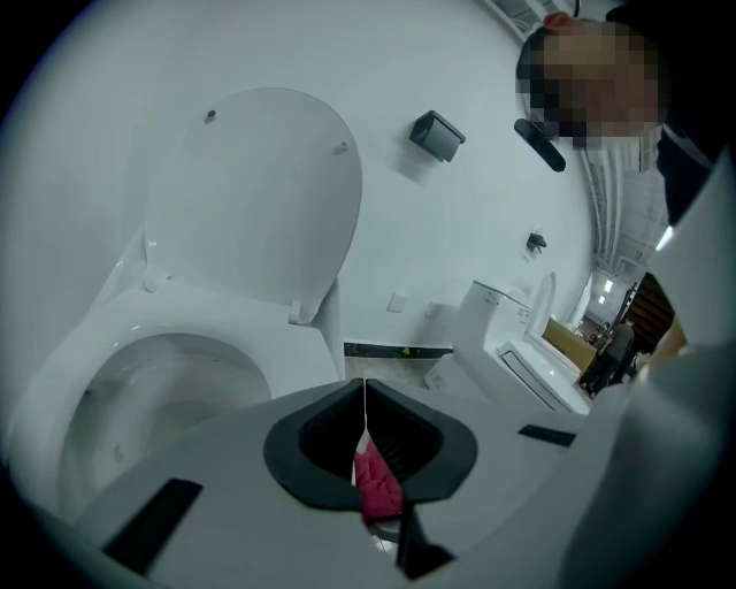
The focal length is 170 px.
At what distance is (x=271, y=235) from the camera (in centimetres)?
25.2

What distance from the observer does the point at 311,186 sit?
25.3cm

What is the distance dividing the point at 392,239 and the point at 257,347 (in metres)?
0.616

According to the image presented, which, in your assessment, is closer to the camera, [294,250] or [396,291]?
[294,250]

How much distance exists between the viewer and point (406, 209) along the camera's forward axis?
63.8 centimetres

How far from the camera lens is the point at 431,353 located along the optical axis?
109.1cm

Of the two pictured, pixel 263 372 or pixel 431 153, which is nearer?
pixel 263 372

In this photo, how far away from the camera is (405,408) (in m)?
0.070

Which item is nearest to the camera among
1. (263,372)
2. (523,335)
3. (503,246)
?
(263,372)

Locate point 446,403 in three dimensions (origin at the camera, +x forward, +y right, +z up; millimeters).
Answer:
(70, 39, -52)

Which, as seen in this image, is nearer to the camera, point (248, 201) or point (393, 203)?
point (248, 201)

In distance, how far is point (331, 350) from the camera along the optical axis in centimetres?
25.7

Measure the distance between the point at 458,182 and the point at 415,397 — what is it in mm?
880

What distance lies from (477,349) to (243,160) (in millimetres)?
903

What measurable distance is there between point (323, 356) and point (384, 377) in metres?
0.719

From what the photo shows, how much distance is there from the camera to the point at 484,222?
2.547 feet

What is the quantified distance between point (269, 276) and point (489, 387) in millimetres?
813

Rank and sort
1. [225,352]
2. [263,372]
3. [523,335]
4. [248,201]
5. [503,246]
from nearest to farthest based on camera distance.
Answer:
1. [263,372]
2. [225,352]
3. [248,201]
4. [523,335]
5. [503,246]

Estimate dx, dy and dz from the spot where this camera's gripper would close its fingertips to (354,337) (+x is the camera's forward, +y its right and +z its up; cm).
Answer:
(73.8, -6.0, -16.3)

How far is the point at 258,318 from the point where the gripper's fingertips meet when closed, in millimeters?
209

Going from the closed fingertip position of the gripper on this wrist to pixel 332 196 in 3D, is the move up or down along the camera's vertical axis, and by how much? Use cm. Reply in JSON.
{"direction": "up", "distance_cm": 21.8}

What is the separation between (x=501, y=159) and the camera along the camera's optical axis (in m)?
0.631

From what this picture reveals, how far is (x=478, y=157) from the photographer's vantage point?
601 millimetres

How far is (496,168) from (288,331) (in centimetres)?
114.2

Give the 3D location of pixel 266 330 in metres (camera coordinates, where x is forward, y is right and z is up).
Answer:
(0.224, -0.141, -0.052)

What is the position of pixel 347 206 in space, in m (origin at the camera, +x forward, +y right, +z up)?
(0.271, -0.029, 0.149)

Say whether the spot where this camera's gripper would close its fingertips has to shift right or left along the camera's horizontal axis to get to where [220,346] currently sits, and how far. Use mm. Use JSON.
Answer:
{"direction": "left", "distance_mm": 211}
